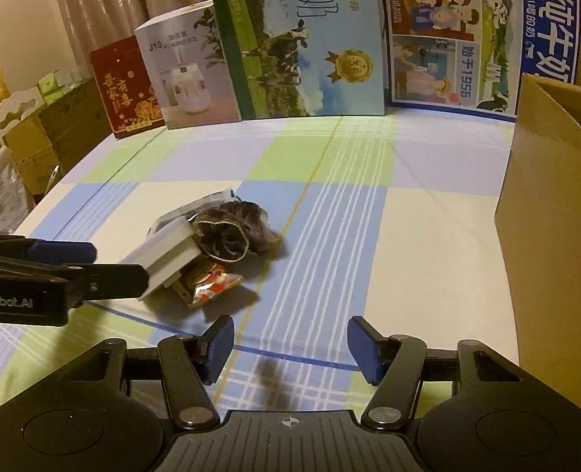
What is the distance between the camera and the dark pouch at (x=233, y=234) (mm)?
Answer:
214 millimetres or so.
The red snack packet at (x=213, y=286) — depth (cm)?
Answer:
Roughly 20.6 centimetres from the viewpoint.
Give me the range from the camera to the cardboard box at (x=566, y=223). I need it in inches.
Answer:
Maybe 4.3 inches.
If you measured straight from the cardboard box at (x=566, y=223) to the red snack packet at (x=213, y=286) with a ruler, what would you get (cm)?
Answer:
Close to 20.8 centimetres.
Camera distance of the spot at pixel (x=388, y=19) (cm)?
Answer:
The spot at pixel (x=388, y=19) sits about 33.0 centimetres away.
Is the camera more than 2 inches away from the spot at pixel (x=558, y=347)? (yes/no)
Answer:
yes
